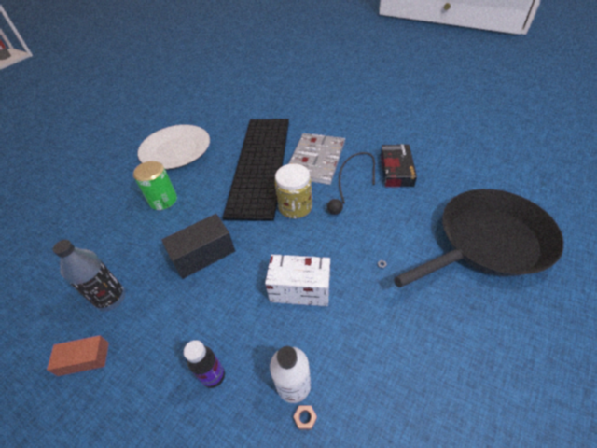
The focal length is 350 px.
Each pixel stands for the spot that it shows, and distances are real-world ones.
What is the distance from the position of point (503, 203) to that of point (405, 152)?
0.890 feet

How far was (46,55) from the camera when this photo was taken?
64.29 inches

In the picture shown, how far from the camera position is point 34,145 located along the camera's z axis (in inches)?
45.52

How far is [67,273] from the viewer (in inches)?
25.05

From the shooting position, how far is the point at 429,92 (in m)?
1.212

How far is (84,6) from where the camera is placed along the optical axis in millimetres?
2076

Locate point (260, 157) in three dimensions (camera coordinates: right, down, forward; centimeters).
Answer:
(-11.0, -19.3, 101.7)

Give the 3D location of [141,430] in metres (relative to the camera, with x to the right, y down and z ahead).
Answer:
(-0.262, 0.345, 0.585)

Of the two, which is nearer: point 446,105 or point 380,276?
point 380,276

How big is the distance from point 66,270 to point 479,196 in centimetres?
89.0

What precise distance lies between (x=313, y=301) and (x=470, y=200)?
45.8 cm

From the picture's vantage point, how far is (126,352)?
2.215ft

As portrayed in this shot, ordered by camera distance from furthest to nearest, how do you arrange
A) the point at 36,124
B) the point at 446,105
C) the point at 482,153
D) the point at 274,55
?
1. the point at 274,55
2. the point at 36,124
3. the point at 446,105
4. the point at 482,153

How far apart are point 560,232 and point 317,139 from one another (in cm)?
64.6

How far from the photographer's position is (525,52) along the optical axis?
1357mm

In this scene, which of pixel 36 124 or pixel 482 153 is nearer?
pixel 482 153

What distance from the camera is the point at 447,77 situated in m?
1.275
